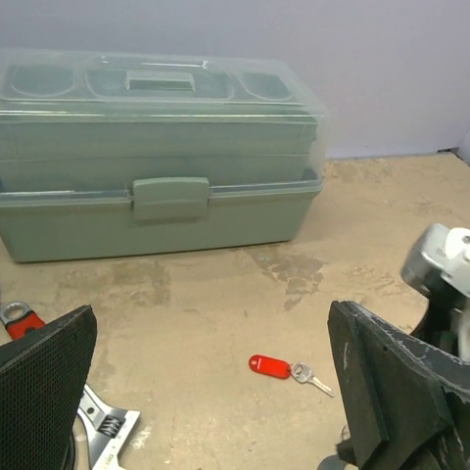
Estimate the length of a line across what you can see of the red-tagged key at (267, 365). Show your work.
Actual size ~ 4.8 cm
Edges: (249, 361), (290, 371)
Size in pixels = sqrt((290 - 249)**2 + (371 - 361)**2) = 42 px
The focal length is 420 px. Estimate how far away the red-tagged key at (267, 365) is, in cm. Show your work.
Distance = focal length * actual size / size in pixels = 420 * 4.8 / 42 = 48.0 cm
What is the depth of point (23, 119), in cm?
43.7
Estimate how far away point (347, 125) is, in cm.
86.2
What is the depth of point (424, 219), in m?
0.76
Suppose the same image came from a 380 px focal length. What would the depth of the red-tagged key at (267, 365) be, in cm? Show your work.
Distance = focal length * actual size / size in pixels = 380 * 4.8 / 42 = 43.4 cm
